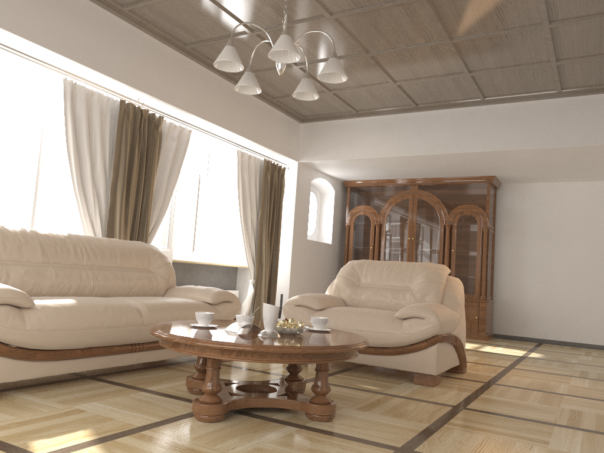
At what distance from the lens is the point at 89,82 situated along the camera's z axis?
447 centimetres

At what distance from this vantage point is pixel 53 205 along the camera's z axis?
5.23 metres

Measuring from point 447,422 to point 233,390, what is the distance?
1125mm

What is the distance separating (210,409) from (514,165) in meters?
5.57

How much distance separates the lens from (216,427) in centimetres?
234

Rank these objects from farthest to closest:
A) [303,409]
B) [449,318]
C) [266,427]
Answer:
[449,318] → [303,409] → [266,427]

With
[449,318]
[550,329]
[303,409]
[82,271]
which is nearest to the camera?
[303,409]

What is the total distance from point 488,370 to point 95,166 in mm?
3896

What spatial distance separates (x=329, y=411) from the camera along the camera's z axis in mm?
2543

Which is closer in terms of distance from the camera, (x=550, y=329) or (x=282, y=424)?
(x=282, y=424)

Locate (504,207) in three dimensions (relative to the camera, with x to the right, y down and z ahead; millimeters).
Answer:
(3027, -278, 7837)

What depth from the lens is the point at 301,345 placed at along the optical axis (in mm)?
2340

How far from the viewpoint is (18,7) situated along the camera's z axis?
12.5ft

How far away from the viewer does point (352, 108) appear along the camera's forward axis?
671cm

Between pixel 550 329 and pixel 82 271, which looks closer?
pixel 82 271

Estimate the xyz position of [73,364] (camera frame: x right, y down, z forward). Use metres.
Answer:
(-1.27, 0.76, 2.90)

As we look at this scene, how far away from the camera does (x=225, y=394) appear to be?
263 centimetres

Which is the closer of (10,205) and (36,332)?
(36,332)

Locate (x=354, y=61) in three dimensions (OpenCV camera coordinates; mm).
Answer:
(528, -1672, 5287)

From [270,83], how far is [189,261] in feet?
7.69

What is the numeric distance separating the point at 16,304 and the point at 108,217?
214 centimetres

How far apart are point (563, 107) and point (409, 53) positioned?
2.00 m

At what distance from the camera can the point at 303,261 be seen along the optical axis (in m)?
7.53
